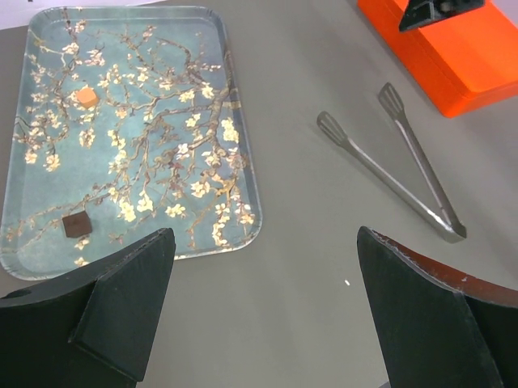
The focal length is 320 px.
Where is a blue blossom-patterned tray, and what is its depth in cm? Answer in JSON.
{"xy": [155, 158], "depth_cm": 43.9}
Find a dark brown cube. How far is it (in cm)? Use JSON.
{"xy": [78, 225], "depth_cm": 37.3}
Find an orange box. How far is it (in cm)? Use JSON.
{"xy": [461, 58], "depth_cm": 51.5}
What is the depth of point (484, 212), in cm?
48.0
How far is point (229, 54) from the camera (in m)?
0.54
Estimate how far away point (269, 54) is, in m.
0.56
